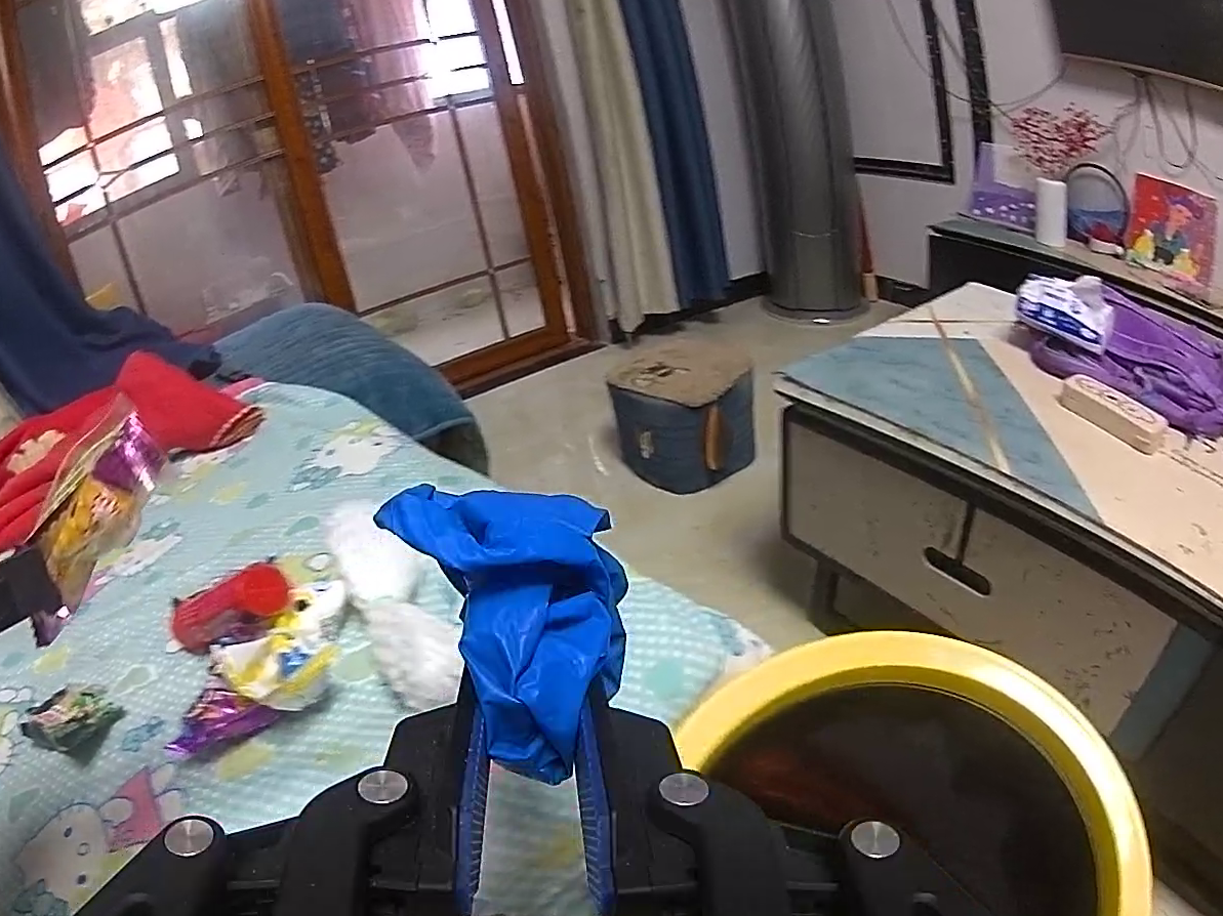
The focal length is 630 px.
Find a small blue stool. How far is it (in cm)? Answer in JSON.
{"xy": [681, 428], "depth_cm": 126.4}
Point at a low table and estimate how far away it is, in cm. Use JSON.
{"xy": [1050, 495], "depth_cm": 47.6}
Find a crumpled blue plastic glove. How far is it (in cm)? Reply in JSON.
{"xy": [537, 618], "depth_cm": 10.4}
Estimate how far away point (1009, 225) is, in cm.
135.6
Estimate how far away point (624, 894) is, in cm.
6.4
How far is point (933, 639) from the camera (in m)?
0.273
